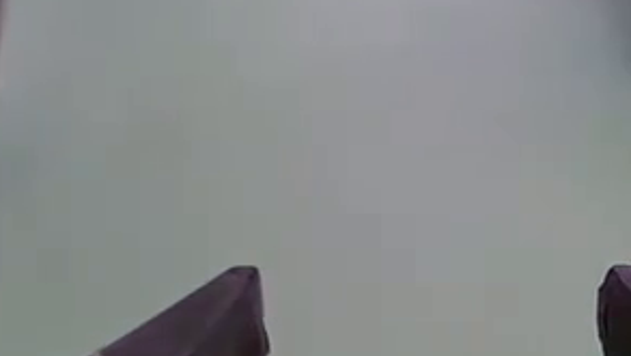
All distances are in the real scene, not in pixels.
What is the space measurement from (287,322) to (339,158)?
3.04 inches

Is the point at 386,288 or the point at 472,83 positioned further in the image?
the point at 472,83

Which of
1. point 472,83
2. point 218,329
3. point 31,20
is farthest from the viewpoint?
point 31,20

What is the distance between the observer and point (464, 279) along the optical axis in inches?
11.01

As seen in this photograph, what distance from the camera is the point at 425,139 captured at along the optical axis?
1.030 ft

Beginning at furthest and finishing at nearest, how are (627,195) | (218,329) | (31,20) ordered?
1. (31,20)
2. (627,195)
3. (218,329)

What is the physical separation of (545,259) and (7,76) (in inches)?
11.15

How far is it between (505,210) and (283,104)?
4.56 inches

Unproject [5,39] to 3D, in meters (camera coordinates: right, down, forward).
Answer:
(-0.165, -0.074, 0.391)

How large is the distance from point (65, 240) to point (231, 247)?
7.6 centimetres

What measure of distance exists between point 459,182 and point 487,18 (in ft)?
0.30

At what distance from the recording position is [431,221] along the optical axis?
29.4cm

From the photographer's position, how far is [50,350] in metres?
0.30

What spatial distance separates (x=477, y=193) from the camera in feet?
0.97

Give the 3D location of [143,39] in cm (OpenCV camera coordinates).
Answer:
(-8.8, -7.1, 37.3)

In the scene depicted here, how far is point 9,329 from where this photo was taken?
306 millimetres

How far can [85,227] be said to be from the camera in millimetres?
323

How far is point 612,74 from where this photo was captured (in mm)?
313

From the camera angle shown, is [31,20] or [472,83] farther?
[31,20]

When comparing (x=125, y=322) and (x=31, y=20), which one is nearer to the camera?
(x=125, y=322)

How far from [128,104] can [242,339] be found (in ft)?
0.92

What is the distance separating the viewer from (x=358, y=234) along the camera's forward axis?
298 mm

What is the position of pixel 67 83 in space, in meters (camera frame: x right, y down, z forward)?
(-0.124, -0.048, 0.367)
